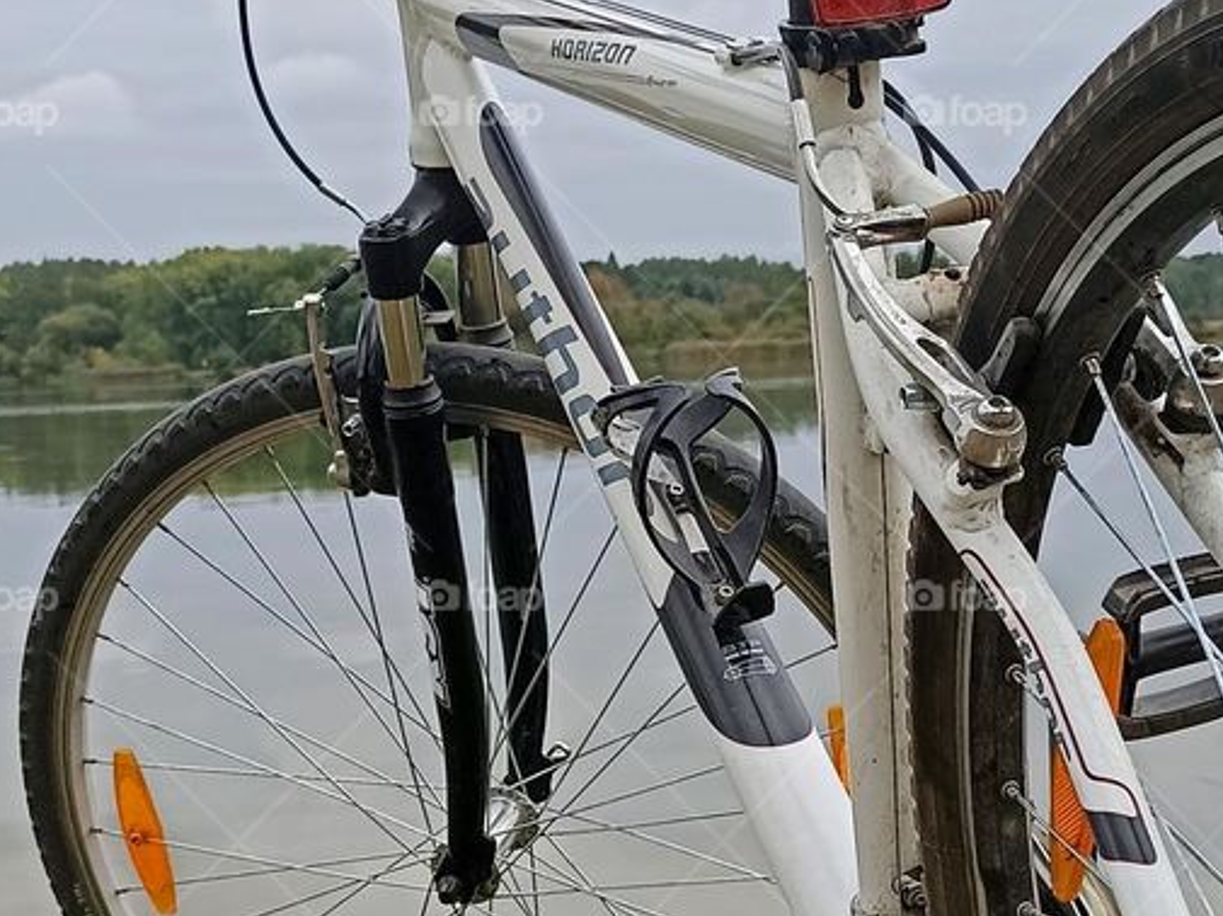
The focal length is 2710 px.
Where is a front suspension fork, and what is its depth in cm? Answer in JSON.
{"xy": [441, 529], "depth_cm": 161.9}
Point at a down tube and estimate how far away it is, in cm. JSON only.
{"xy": [708, 662], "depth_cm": 131.7}
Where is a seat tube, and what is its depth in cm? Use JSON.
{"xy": [863, 575], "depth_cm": 121.3}
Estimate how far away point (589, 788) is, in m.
1.746
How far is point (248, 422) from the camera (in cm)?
172.8
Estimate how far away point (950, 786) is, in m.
1.166
